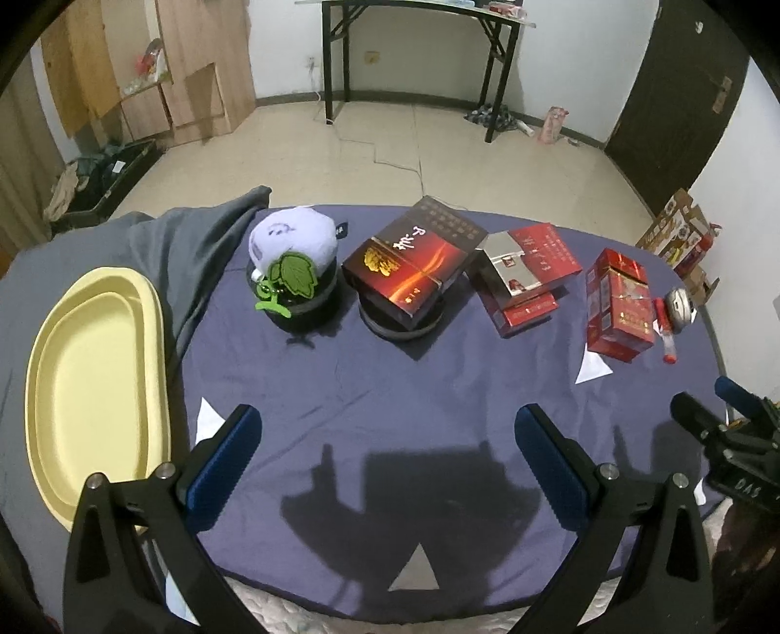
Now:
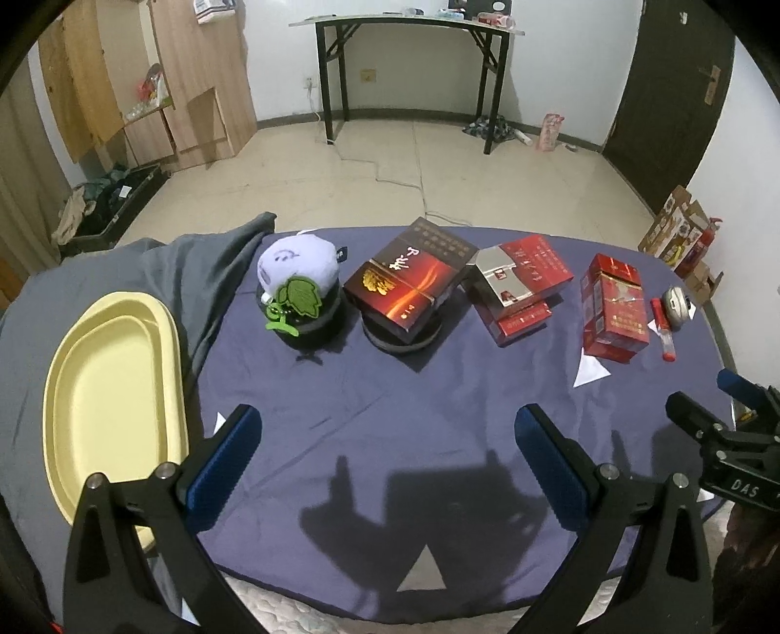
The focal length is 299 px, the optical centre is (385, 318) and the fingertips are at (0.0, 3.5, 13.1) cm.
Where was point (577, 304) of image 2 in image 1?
[582, 298]
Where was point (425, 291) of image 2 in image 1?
[432, 274]
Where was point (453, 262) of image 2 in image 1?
[462, 245]
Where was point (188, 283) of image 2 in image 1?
[175, 258]
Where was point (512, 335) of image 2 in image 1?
[517, 326]
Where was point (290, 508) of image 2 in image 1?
[276, 500]
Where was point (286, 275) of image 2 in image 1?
[279, 250]
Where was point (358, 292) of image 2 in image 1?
[359, 272]
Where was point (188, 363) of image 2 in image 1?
[172, 343]
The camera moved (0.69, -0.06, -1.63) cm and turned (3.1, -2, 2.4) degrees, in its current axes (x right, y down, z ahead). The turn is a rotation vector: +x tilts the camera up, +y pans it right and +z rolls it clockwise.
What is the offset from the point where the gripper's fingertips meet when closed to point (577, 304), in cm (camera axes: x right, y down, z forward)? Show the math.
Match in image 1: (582, 298)
Lens distortion: too large to triangulate
Depth ≈ 26.5 cm
Right of the camera ≈ 20.2 cm
Down from the camera ≈ -1.5 cm
Offset = (right, down, depth) - fingertips = (20.2, -1.5, 26.5) - (0.0, 3.5, 13.1) = (20.2, -5.0, 13.4) cm
Between the fingers? no
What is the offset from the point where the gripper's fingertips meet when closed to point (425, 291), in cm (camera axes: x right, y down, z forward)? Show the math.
Match in image 1: (432, 274)
Lens distortion: small
Corrected for the turn = (432, 274) rotated by (-3.1, 2, -2.4) degrees = (441, 288)
Shift in x = 441 - 425 = 16 px
Pixels from centre = 441 - 385 = 56 px
Depth = (focal length × move right - pixels from centre × move ahead) / shift = (299 × 0.69 - 56 × (-1.63)) / 16 = (206.31 - (-91.28)) / 16 = 297.59 / 16 = 18.6 cm
Right of the camera = (x - centre x) × depth / focal length = (425 - 385) × 18.6 / 299 = 2.5 cm
Down from the camera = (y - centre y) × depth / focal length = (291 - 318) × 18.6 / 299 = -1.7 cm
Offset = (right, down, depth) - fingertips = (2.5, -1.7, 18.6) - (0.0, 3.5, 13.1) = (2.5, -5.2, 5.5) cm
Between the fingers? no
